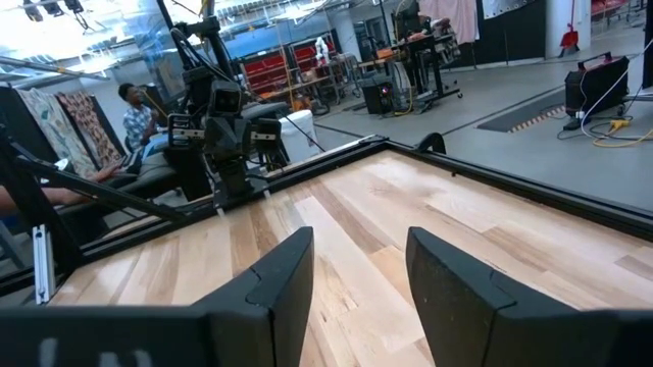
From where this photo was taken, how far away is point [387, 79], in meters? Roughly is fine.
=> 5.0
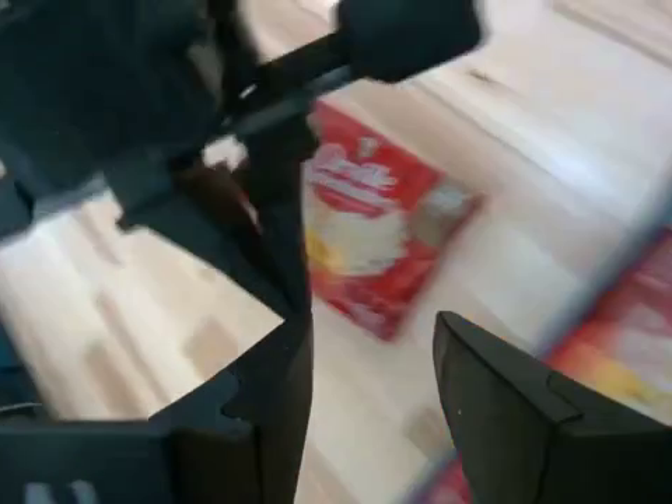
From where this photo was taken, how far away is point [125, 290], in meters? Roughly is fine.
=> 0.4
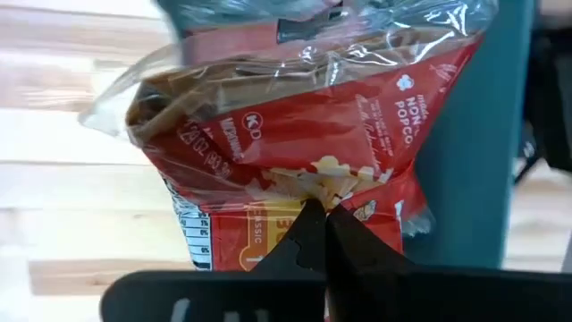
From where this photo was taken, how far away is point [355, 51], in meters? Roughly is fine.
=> 0.1
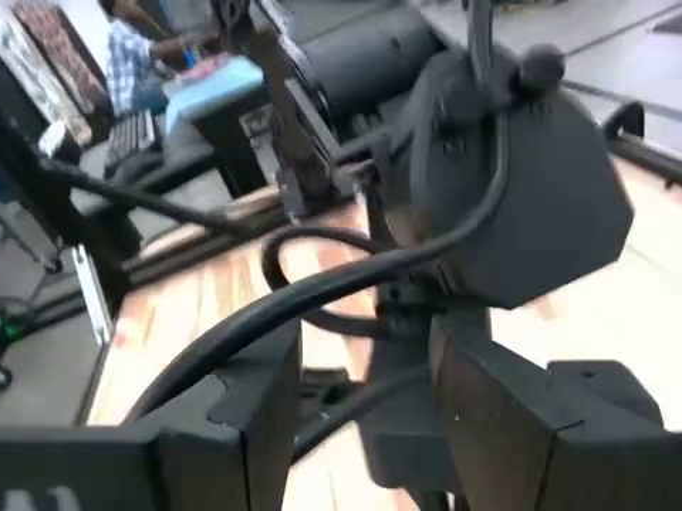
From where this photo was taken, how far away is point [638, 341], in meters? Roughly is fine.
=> 0.4
